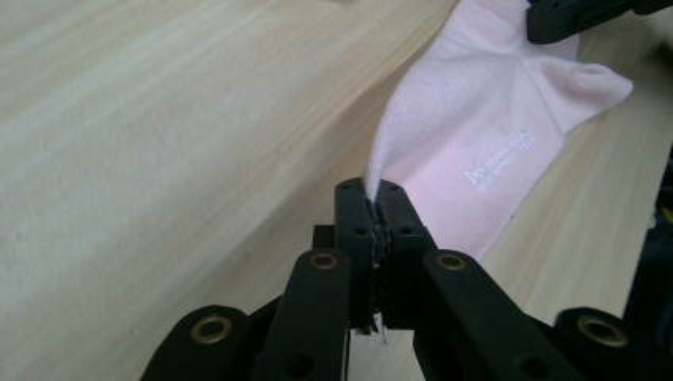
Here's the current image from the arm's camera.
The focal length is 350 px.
Operator: quick check: the point at (176, 175) or the point at (507, 35) closer to cam?
Robot: the point at (176, 175)
Operator: How far away does the point at (234, 145) sit from the point where this was shot?
Robot: 11.4 cm
Operator: From the viewpoint of this shot, is the point at (530, 148) under 7 cm away?
Robot: no
Operator: how far away is the point at (184, 299) from the point at (176, 175)
Robot: 3.7 cm
